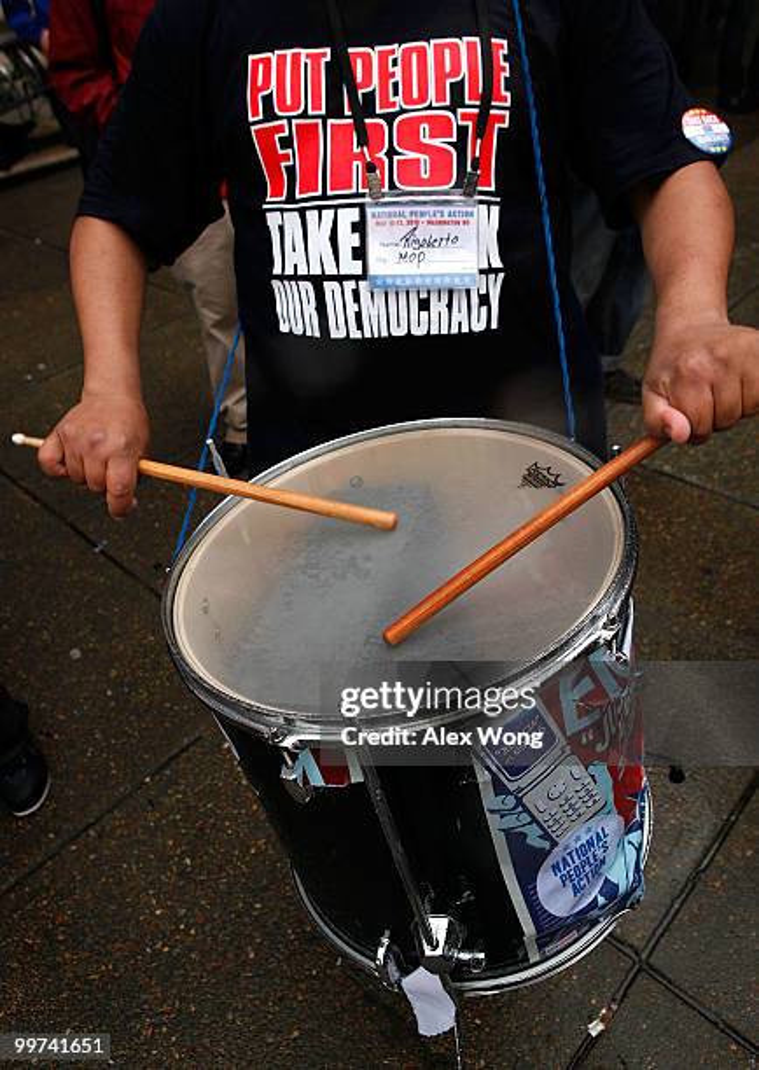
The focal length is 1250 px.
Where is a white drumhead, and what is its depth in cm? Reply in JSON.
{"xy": [364, 579], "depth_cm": 103.6}
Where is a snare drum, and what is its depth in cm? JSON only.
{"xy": [509, 630], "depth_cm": 95.8}
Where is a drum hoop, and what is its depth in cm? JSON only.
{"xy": [525, 675], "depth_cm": 87.4}
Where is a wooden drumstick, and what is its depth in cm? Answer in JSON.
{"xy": [250, 490], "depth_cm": 98.8}
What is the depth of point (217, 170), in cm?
112.8
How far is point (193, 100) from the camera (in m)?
1.07
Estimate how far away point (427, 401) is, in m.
1.14
